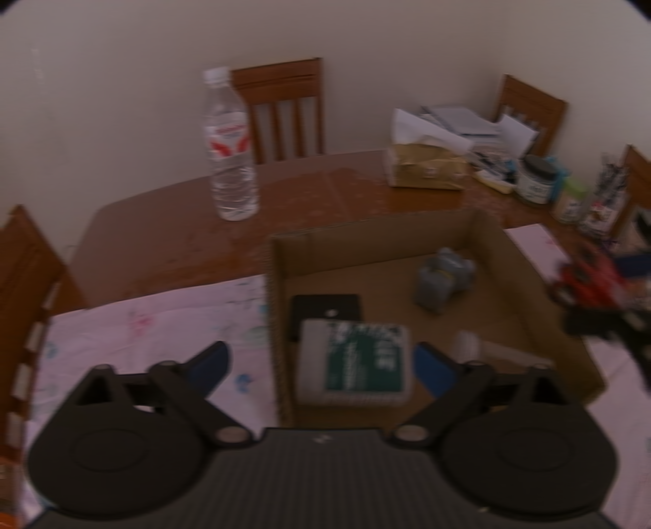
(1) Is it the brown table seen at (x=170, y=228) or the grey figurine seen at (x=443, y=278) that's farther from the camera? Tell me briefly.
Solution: Farther: the brown table
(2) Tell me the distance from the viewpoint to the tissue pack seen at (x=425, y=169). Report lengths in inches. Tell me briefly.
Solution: 17.6in, roughly.
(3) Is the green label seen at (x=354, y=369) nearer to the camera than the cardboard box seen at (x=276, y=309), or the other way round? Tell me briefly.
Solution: Should be the green label.
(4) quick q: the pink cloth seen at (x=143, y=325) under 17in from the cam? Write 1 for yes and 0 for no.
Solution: 1
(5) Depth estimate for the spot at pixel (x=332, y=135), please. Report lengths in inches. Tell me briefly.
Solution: The spot at pixel (x=332, y=135) sits about 46.2in away.
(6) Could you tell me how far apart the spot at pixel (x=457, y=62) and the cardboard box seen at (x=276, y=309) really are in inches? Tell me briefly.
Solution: Roughly 55.1in.
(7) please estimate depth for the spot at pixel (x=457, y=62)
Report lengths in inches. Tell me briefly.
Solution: About 39.9in.
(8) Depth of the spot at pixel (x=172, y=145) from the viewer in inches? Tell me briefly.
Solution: Around 39.7in.
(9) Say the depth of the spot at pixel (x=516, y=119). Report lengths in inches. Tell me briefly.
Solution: The camera is 41.3in from the spot at pixel (x=516, y=119).
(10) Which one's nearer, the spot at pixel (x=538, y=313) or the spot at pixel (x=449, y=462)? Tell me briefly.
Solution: Going with the spot at pixel (x=449, y=462).
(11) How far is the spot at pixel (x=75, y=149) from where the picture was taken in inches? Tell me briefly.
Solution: It's roughly 33.6in from the lens.
